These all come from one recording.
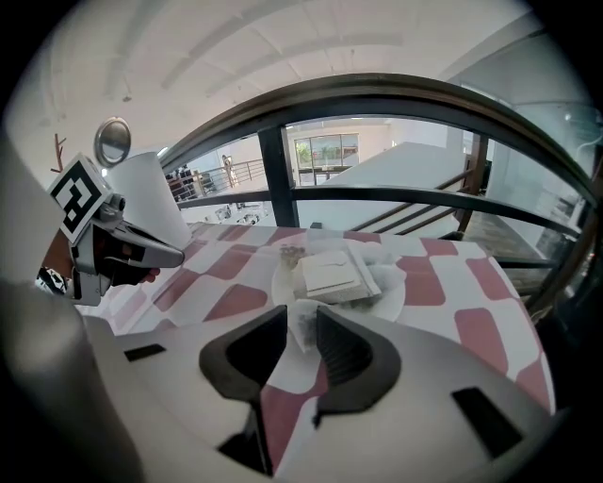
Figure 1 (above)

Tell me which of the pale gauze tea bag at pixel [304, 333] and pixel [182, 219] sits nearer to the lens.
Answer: the pale gauze tea bag at pixel [304, 333]
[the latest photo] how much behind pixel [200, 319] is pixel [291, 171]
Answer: ~198 millimeters
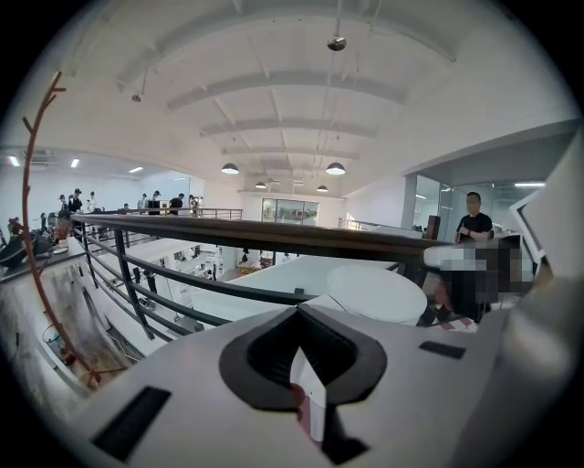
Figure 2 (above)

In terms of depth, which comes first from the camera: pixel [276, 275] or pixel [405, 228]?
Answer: pixel [276, 275]
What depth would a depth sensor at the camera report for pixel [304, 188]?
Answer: ~6167 millimeters
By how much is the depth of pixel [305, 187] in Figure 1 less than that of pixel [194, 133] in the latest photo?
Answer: 2848 millimeters
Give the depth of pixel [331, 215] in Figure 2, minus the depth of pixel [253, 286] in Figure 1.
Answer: 5778 millimeters
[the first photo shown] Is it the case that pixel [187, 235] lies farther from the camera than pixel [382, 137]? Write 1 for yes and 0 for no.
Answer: 0
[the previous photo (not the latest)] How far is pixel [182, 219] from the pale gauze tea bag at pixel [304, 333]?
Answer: ~391 millimeters
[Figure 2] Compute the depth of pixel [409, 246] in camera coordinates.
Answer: ~338 millimeters
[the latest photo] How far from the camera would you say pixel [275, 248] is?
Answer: ~371 millimeters
